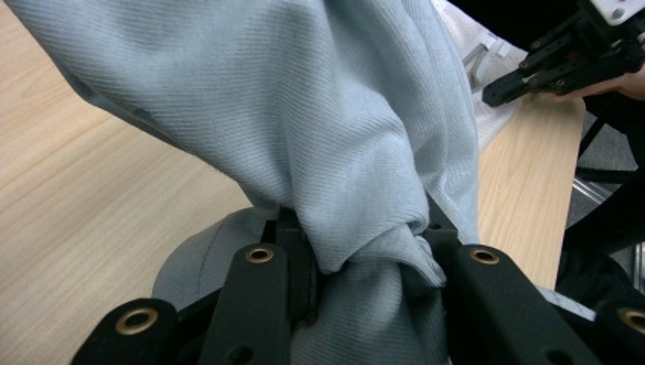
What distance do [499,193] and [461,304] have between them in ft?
0.915

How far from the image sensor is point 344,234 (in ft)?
0.258

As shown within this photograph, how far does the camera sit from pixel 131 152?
0.775 ft

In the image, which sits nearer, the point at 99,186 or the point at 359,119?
the point at 359,119

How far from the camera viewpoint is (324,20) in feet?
0.240

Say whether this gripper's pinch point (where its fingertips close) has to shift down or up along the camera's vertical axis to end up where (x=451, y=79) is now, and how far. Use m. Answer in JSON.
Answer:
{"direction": "up", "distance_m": 0.037}

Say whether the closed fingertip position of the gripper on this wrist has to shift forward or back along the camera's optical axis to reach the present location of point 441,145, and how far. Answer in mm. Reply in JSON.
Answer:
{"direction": "back", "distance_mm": 18}

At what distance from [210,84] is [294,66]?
0.062 feet

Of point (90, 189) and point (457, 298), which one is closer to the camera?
point (457, 298)

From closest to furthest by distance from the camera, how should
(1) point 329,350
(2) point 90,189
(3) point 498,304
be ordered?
(3) point 498,304
(1) point 329,350
(2) point 90,189

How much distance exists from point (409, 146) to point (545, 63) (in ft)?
1.097

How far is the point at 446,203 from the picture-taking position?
10.1 cm

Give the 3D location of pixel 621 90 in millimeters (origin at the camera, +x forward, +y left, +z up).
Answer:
(329, -300, 93)

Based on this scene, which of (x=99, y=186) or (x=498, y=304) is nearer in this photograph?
(x=498, y=304)

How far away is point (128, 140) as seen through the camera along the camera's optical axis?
0.787 feet

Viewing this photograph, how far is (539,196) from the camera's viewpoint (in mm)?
320

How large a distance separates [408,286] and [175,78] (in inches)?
2.77

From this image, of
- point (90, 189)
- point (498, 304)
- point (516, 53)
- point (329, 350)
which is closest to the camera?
point (498, 304)

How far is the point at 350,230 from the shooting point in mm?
79

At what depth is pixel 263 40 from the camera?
0.238 ft

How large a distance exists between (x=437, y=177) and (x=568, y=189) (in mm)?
316

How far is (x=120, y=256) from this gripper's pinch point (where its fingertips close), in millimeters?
168

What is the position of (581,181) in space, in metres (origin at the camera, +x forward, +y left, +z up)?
(1.201, -0.951, 0.004)

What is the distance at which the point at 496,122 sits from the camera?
351 mm

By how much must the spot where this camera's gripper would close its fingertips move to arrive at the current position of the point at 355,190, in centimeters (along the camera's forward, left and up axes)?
(-3.4, 0.2, 0.6)

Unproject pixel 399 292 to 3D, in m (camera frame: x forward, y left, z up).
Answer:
(0.077, -0.018, -0.026)

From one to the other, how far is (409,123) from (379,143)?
0.016 metres
